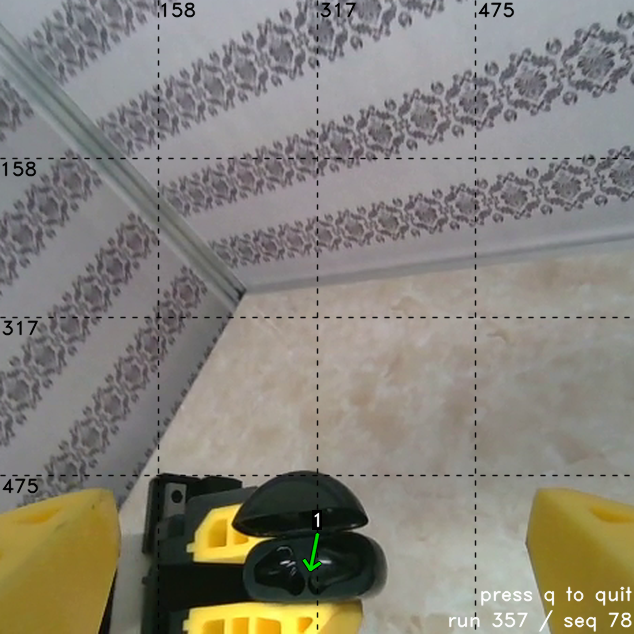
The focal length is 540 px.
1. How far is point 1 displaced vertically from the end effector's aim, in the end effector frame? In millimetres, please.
down by 81
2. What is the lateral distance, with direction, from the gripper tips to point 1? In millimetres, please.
left by 4
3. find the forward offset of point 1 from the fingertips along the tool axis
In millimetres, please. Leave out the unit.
54
